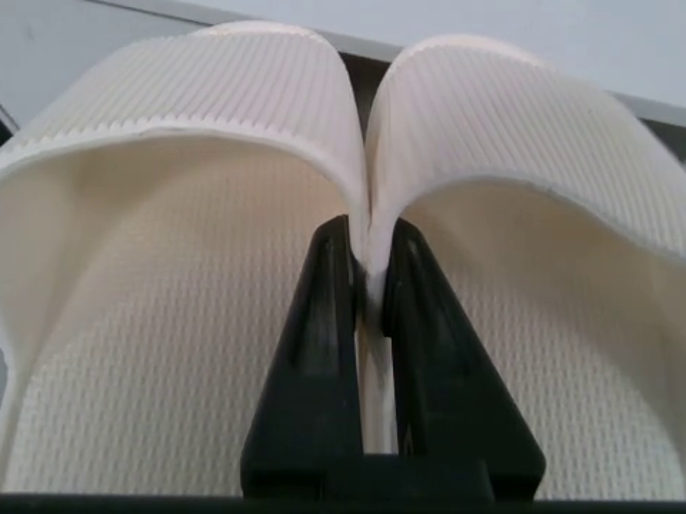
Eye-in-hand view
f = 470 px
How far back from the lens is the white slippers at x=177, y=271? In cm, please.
20.2 cm, roughly.
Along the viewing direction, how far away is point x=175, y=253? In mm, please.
It's roughly 205 mm from the lens.
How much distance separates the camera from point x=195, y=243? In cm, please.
It's 20.6 cm away.
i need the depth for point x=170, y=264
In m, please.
0.203 m from the camera.
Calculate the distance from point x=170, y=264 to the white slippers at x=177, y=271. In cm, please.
I'd say 0.5 cm.
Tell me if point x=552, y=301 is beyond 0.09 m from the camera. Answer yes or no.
Yes
